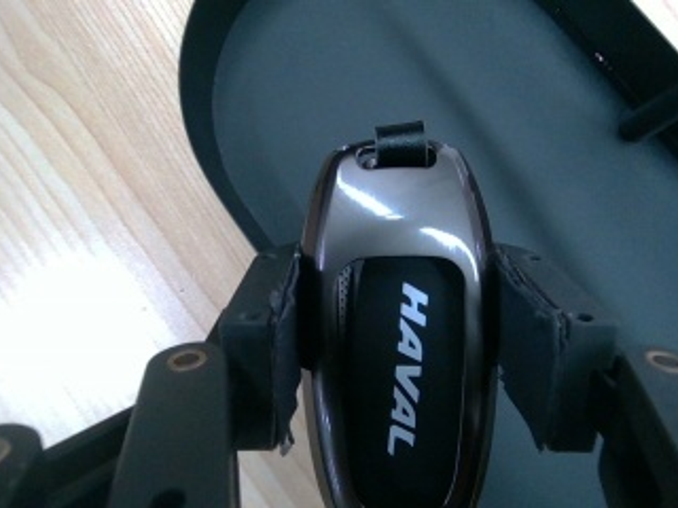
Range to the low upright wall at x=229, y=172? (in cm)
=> 19.7 cm.
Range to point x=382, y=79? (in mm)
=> 191 mm.
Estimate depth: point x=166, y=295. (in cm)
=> 19.7 cm.
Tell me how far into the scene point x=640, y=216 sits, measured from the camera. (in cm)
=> 17.4 cm.
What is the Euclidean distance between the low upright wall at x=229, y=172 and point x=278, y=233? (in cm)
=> 3.4 cm.
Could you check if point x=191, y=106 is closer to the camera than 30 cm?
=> Yep.
